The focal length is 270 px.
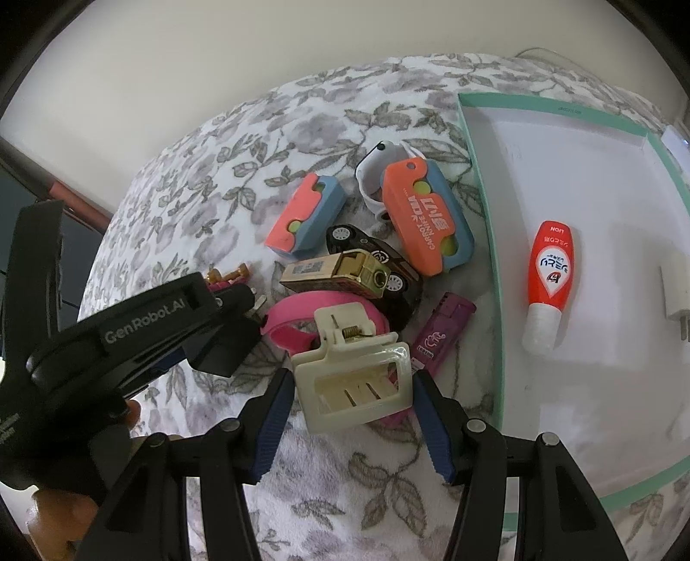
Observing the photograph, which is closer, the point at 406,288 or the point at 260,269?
the point at 406,288

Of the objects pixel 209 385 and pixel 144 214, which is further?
pixel 144 214

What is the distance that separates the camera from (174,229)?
29.4 cm

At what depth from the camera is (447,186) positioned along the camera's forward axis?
0.141m

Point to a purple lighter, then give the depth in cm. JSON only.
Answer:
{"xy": [440, 336], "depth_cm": 13.4}

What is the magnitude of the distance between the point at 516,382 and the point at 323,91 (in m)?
0.389

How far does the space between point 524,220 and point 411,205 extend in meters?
0.080

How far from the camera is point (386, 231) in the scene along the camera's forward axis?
0.176 metres

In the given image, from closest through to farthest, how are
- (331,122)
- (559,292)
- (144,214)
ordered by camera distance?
(559,292)
(331,122)
(144,214)

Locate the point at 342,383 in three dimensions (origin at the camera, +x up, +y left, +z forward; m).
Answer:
(-0.035, 0.003, 0.114)

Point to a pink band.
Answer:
[302,315]

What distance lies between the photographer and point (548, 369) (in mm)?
113

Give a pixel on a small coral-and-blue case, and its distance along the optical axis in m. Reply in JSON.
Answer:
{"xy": [302, 219], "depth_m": 0.181}

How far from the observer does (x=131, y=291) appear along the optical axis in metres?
0.298

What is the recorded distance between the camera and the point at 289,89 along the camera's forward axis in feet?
1.040

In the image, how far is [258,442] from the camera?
7.1cm

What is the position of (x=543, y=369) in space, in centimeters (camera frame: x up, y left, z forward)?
(-3.6, -10.6, 11.4)

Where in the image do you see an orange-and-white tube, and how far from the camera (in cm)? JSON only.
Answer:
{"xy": [547, 280], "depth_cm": 10.9}

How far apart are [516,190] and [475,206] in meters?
0.035

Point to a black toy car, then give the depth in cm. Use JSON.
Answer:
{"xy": [408, 281], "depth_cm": 13.3}

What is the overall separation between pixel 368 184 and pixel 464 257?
8.4 cm

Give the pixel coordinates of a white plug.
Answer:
[677,294]

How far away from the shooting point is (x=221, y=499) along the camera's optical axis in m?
0.046
